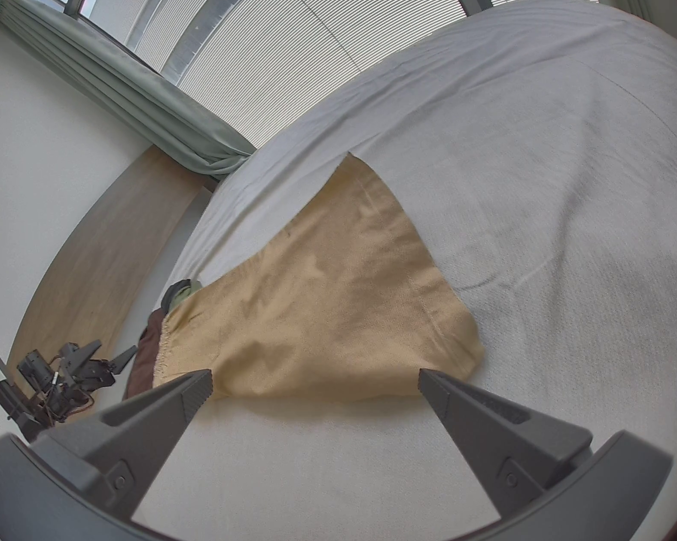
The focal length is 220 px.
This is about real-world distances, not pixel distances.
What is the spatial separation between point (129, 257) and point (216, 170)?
0.647m

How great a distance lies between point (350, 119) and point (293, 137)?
34.6cm

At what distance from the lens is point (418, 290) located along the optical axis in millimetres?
148

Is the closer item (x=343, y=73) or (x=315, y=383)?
(x=315, y=383)

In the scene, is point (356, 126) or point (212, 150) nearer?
point (356, 126)

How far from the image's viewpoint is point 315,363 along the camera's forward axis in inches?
5.79

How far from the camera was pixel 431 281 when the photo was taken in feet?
0.493

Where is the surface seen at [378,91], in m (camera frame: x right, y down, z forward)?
(0.110, -0.446, 0.460)

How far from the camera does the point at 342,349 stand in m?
0.142

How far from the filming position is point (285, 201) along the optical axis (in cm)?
41.8

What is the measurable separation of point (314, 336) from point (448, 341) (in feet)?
0.302

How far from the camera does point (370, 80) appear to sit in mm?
570

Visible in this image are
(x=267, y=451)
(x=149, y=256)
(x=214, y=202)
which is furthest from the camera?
(x=214, y=202)

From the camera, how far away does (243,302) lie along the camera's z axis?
0.872 feet

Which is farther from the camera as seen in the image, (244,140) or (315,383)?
(244,140)

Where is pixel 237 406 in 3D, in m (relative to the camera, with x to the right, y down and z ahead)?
(-0.115, 0.163, 0.223)

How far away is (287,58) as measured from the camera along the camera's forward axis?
2.396 ft

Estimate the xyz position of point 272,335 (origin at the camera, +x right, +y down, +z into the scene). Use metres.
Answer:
(-0.057, 0.057, 0.187)

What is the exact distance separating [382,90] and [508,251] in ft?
1.724

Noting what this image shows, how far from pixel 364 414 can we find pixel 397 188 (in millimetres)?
227

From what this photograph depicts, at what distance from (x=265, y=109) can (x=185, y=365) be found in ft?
3.888

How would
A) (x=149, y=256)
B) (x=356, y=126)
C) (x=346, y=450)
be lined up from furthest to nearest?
(x=149, y=256) → (x=356, y=126) → (x=346, y=450)

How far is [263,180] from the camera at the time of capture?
60.5cm
